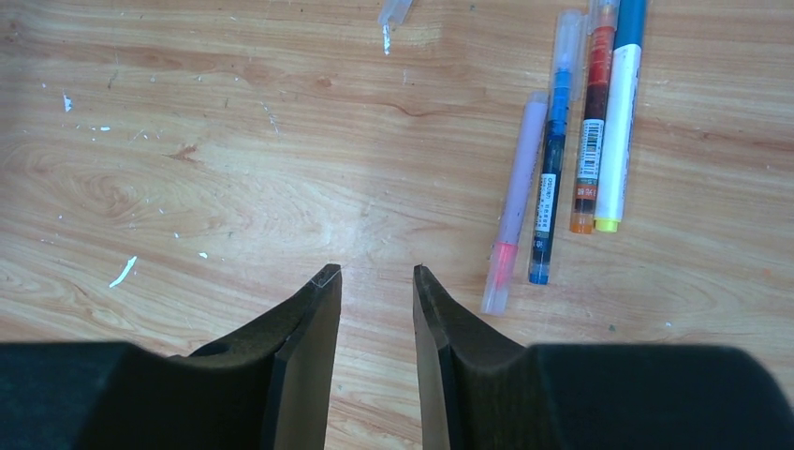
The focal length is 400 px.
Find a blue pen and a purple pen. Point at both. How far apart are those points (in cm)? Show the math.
Blue pen: at (569, 41), depth ≈ 20.7 cm
Purple pen: at (506, 246), depth ≈ 21.1 cm
Offset in the image plane ≈ 11.1 cm
Depth offset = 21.1 − 20.7 = 0.4 cm
Straight-line distance = √(offset in the image plane² + depth offset²) = √(11.1² + 0.4²) = 11.1 cm
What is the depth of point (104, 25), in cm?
29.3
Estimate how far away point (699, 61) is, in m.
0.197
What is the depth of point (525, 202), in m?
0.211
